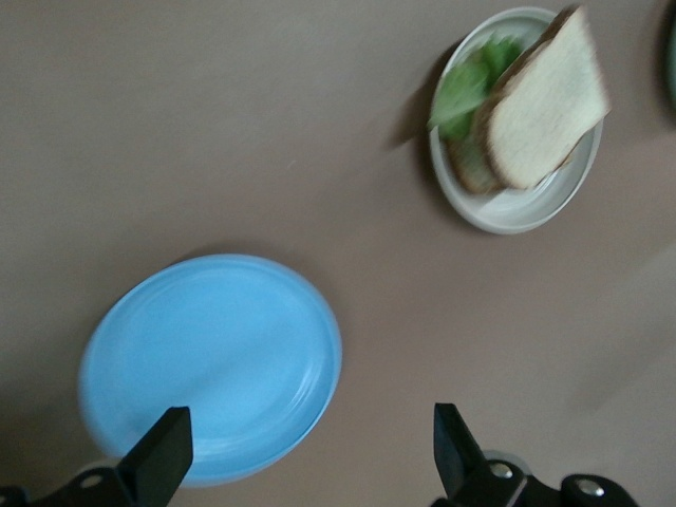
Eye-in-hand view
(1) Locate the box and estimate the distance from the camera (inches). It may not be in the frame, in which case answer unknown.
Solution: unknown
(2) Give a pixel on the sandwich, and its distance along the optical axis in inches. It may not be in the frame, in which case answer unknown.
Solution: (540,105), 13.4 in
